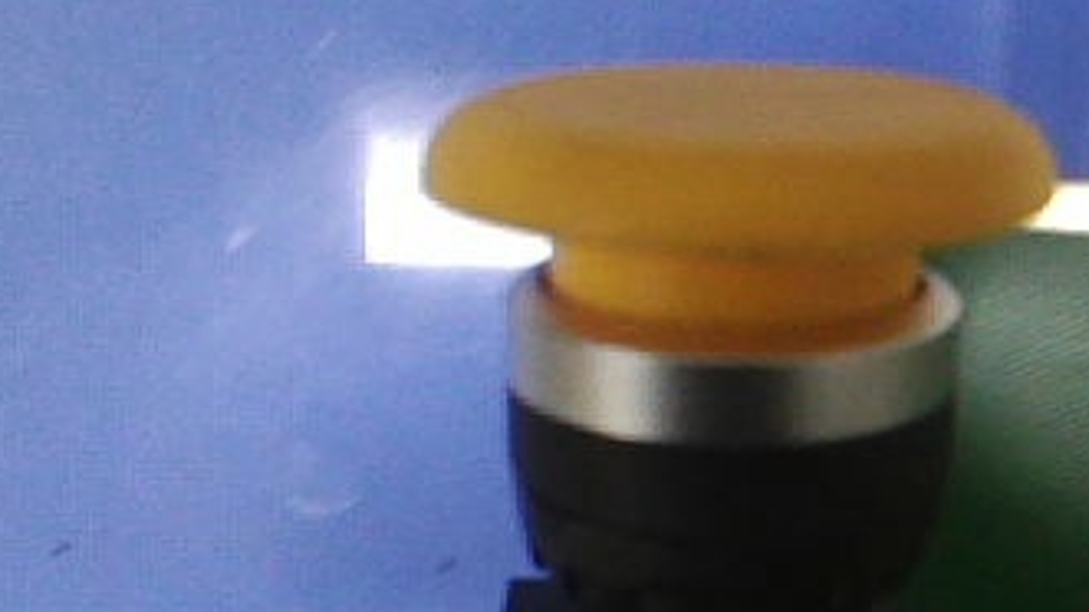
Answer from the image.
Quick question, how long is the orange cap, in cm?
Roughly 3.7 centimetres.
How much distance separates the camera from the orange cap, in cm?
Roughly 9.6 centimetres.
